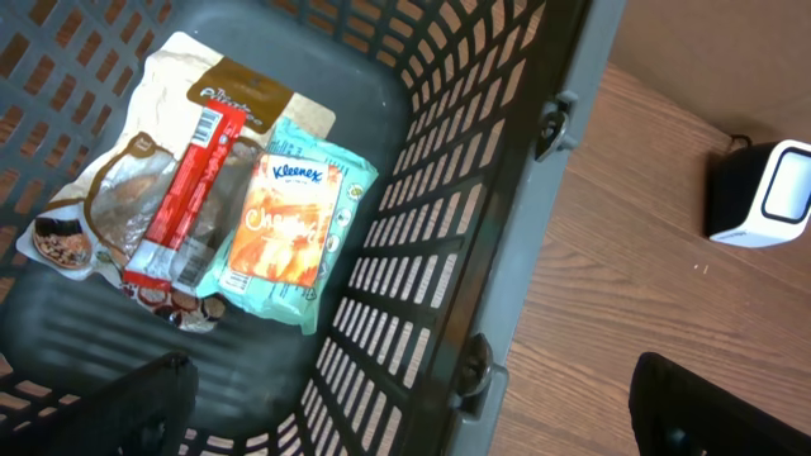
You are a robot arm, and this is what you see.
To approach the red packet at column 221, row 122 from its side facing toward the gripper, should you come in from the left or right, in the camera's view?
right
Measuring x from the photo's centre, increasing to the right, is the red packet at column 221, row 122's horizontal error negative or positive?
negative
